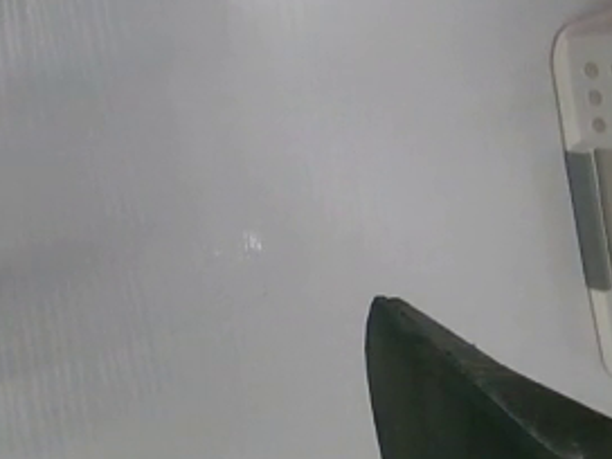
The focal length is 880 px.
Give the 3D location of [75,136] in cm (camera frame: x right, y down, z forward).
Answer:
(-9.1, -3.7, 33.9)

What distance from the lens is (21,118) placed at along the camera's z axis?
0.327m

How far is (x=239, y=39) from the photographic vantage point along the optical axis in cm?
37.5

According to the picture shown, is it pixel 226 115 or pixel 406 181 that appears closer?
pixel 226 115

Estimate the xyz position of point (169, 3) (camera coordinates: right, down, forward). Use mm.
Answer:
(-56, -92, 355)

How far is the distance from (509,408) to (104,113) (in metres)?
0.276

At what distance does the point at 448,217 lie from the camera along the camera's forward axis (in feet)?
1.484

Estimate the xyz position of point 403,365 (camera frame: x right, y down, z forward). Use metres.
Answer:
(0.013, 0.018, 0.124)

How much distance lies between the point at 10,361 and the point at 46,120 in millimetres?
95

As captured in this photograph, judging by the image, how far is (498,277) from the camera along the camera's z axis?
0.477 m

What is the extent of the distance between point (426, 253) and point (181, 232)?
135mm

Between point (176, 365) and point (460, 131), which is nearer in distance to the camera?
point (176, 365)

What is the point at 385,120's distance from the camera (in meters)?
0.423

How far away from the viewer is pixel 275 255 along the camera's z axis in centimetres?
39.9

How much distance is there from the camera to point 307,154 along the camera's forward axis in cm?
40.1

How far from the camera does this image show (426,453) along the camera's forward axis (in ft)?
0.368

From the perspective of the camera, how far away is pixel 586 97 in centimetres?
47.9

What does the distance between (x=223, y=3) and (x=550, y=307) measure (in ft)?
0.825

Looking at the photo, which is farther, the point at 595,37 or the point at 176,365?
the point at 595,37

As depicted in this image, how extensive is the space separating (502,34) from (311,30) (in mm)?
115

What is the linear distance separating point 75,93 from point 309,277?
0.138 metres
